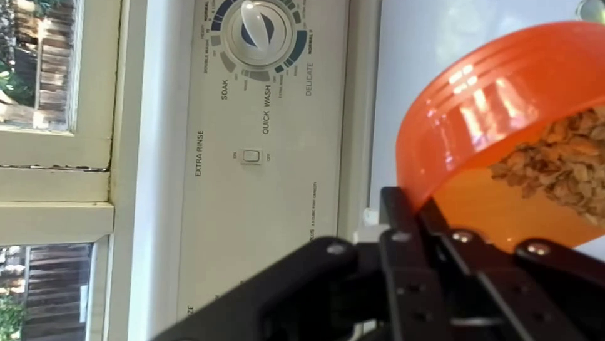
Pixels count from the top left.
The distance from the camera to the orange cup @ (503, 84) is 13.3 centimeters.
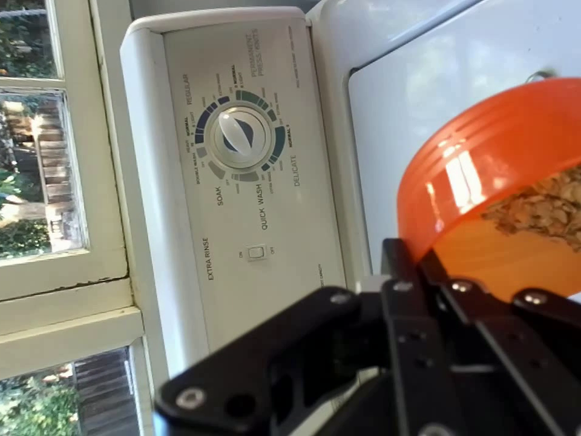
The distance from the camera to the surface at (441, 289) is 12.5 centimeters.
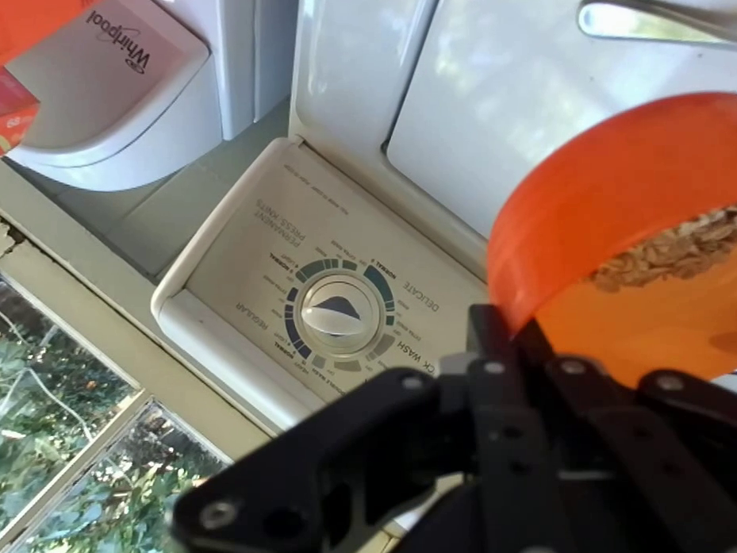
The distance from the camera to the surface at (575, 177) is 15.0 centimeters.
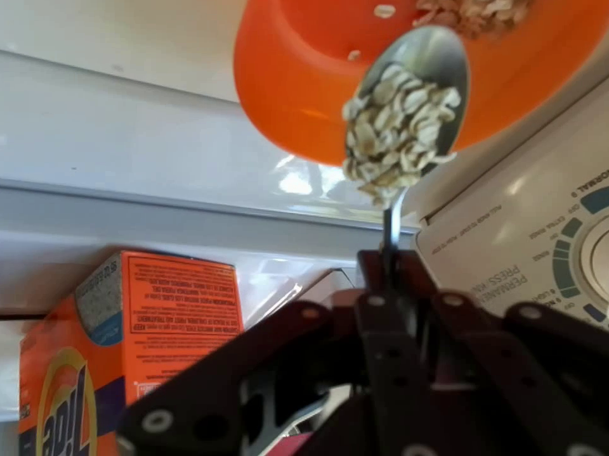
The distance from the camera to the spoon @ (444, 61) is 13.5 centimeters.
